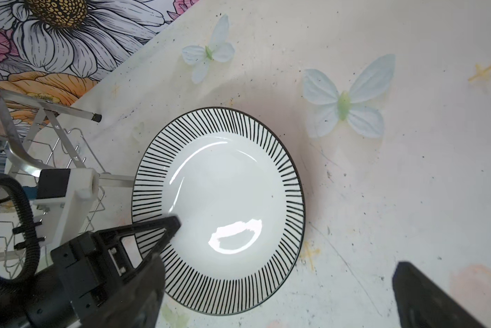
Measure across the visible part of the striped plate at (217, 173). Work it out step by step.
Actual size: about 22.4 cm
Edges: (177, 118), (264, 300)
Size in pixels = sqrt((264 - 177)^2 + (300 - 118)^2) = 202 px
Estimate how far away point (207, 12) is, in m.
0.43
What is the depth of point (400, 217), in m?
0.23
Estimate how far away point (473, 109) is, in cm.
21.8
